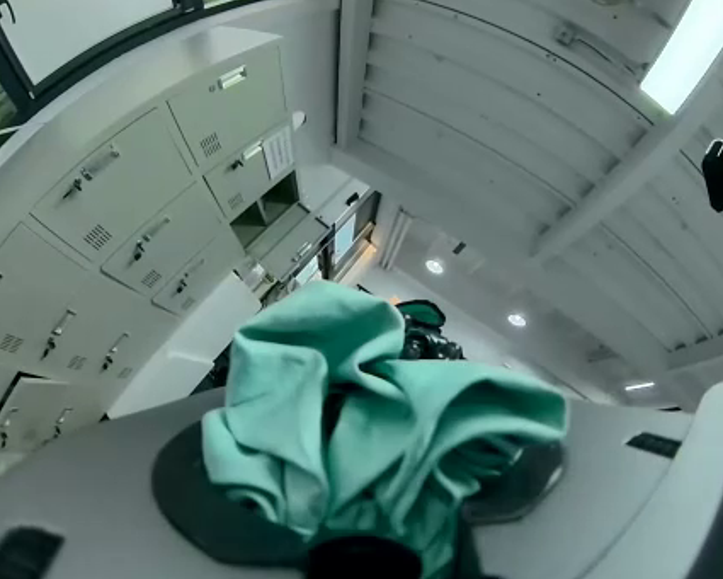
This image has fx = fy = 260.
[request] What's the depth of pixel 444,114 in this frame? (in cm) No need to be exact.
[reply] That's 152 cm.
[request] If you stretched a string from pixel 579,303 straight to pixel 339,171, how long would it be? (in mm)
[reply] 2552 mm
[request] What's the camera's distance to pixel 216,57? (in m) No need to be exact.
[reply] Maybe 0.51 m.
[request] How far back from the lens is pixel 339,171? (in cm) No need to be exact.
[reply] It's about 250 cm away.
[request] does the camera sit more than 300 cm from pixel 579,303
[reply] no
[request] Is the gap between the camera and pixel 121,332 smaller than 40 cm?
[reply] no
